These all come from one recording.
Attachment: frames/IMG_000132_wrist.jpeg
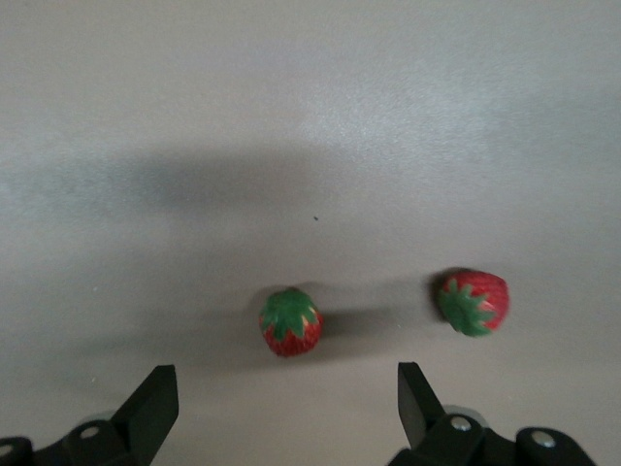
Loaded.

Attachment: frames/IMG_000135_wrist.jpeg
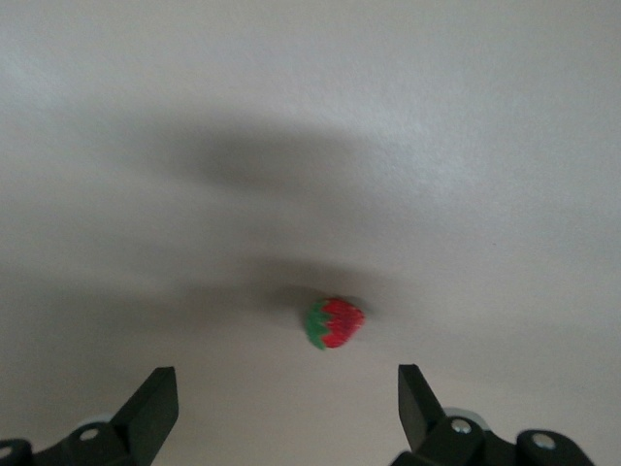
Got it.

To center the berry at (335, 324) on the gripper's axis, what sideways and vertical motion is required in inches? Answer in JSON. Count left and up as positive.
{"left_in": -1.0, "up_in": 0.0}
